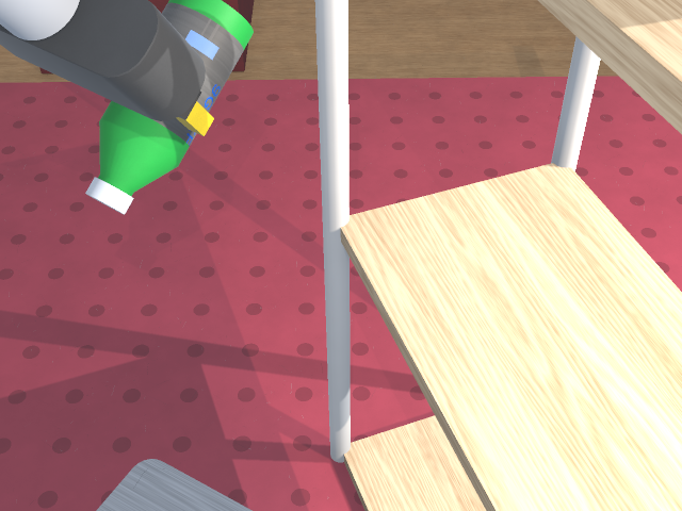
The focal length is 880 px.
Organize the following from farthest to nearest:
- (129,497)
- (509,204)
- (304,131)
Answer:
(304,131), (129,497), (509,204)

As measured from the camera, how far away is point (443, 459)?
74.6 cm

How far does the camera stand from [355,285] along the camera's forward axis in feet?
2.981

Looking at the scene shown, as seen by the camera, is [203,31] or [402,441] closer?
[203,31]

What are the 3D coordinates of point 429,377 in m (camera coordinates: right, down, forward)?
(0.048, 0.066, 0.480)

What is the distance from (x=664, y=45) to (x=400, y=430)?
22.75 inches

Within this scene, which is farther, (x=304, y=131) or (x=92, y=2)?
(x=304, y=131)

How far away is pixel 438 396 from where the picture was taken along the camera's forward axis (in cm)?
47.1

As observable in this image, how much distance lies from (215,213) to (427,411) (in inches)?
13.65

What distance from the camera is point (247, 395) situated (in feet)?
2.663

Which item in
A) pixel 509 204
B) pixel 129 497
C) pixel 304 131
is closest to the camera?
pixel 509 204

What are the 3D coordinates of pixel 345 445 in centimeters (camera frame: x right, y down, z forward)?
(0.4, 16.0, 74.3)

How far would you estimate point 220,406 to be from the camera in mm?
804

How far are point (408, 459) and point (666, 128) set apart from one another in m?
0.590

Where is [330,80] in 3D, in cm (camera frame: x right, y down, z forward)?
(-0.6, -9.7, 48.8)

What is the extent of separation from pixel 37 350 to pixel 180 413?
16.5cm

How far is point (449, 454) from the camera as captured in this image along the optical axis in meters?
0.750

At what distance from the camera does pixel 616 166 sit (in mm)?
1042

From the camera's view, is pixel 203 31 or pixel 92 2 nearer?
pixel 92 2

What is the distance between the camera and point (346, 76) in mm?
491

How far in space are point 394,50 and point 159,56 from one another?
229.2cm

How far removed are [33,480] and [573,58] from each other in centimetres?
55.1

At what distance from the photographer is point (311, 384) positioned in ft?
2.689
